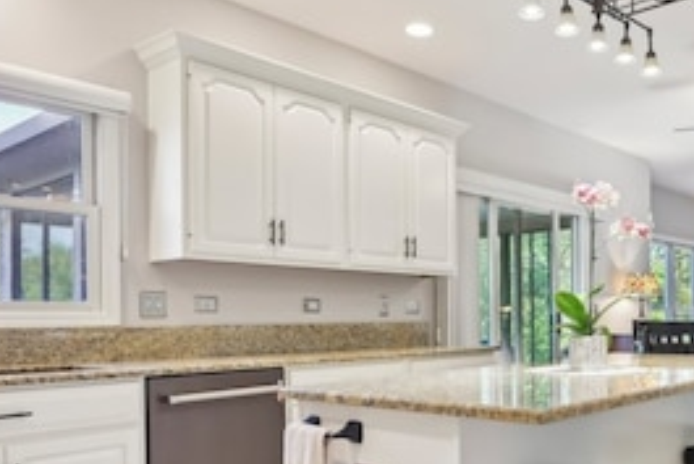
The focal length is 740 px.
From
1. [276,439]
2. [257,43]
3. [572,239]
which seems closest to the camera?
[276,439]

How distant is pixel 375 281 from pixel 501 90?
5.74ft

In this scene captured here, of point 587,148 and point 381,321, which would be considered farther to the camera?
point 587,148

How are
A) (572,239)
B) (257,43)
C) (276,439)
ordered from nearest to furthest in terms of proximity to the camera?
(276,439), (257,43), (572,239)

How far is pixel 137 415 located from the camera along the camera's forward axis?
296cm

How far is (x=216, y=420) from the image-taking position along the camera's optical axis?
10.4ft

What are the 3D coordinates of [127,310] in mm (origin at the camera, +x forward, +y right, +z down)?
(3609, -942, 377)

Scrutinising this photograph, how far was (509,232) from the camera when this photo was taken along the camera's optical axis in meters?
5.73

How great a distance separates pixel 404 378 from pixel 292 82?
2.08m

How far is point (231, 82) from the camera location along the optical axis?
12.3 ft

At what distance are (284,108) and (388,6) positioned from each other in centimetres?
77

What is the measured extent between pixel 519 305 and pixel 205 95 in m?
3.09

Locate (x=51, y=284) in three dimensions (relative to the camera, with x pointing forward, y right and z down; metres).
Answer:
(3.49, -1.20, 0.25)

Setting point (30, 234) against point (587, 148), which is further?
point (587, 148)

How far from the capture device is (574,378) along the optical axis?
7.07ft

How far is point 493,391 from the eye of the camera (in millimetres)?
1846

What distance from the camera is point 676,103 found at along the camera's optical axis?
5322 millimetres

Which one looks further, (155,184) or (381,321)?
(381,321)

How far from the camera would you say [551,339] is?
5773mm

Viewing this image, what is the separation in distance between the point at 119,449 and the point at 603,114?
4375 mm

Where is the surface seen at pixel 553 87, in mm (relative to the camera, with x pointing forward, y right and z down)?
(5158, 1481, -1006)

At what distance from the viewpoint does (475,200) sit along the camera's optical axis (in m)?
5.27

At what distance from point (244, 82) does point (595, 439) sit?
2.47 meters
